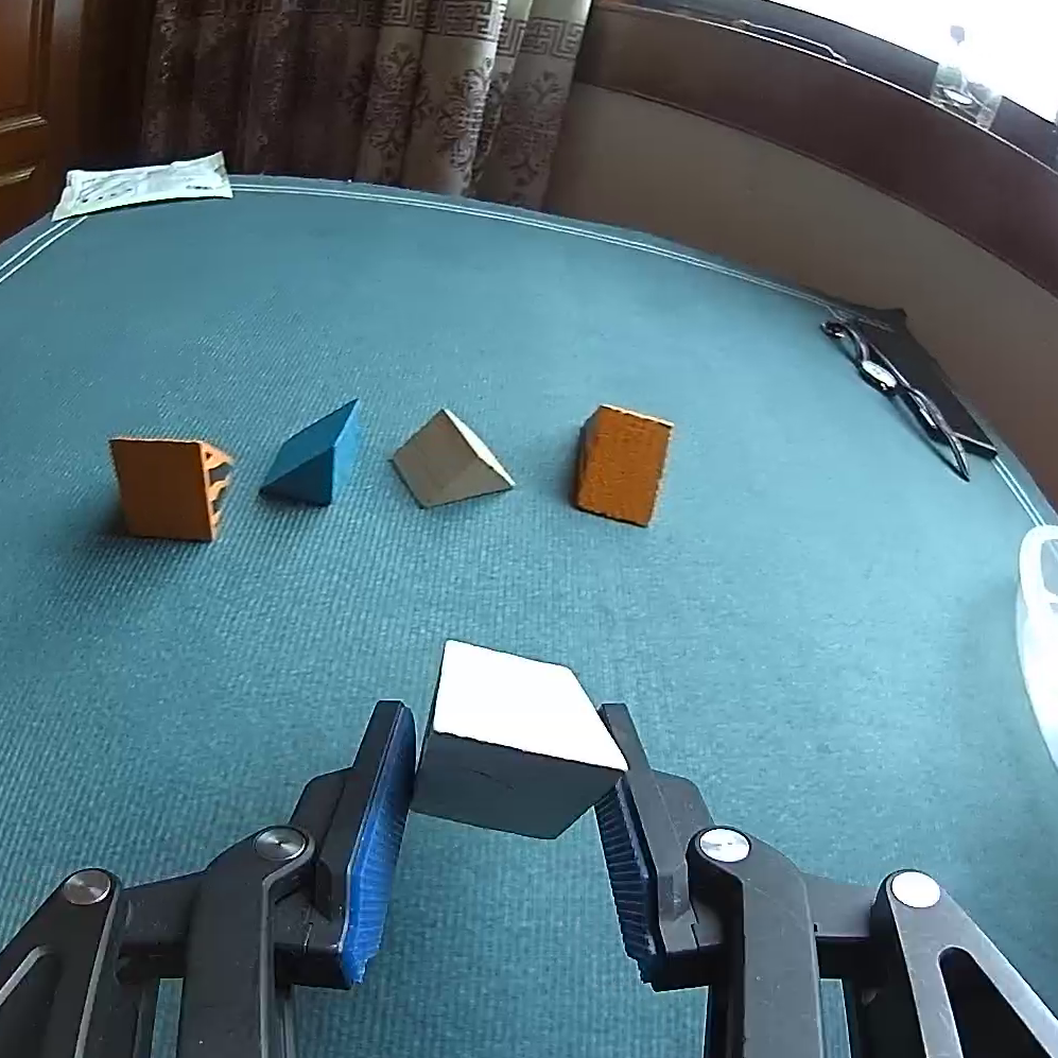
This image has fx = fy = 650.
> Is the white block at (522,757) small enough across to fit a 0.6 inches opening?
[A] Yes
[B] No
[B] No
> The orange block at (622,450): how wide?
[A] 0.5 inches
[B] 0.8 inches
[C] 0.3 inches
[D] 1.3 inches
[D] 1.3 inches
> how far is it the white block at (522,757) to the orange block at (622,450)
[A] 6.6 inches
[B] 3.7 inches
[A] 6.6 inches
